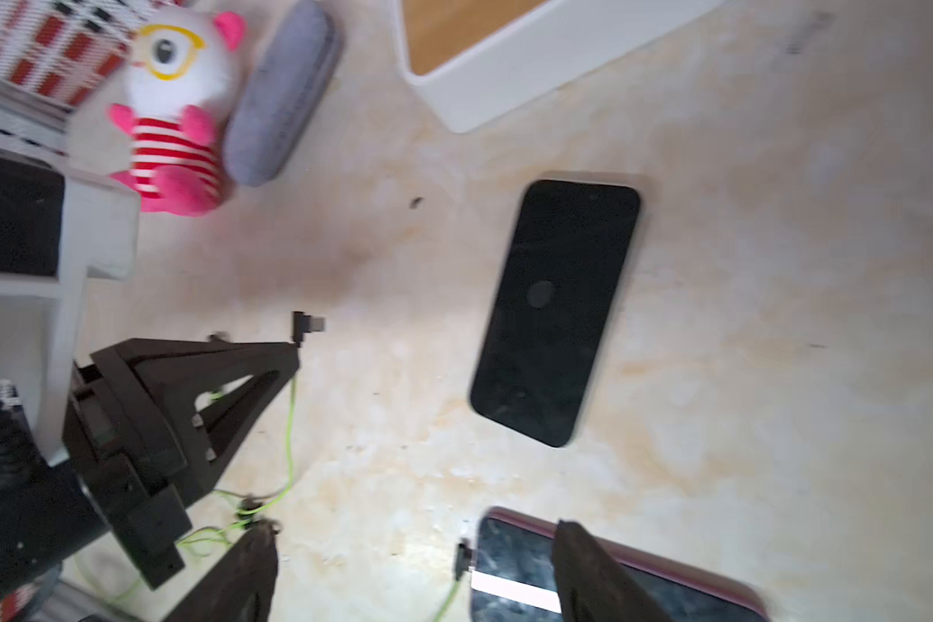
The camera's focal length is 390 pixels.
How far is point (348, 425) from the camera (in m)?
0.325
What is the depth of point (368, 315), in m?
0.321
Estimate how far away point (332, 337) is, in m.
0.340
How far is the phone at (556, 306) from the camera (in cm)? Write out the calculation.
True span ≈ 6.8 cm
Edge pixels: (497, 288), (606, 321)
Span in pixels = √((606 − 497)² + (321 − 288)²) = 114 px
Distance = focal length × true span ÷ span in pixels = 390 × 6.8 ÷ 114 = 23.3 cm
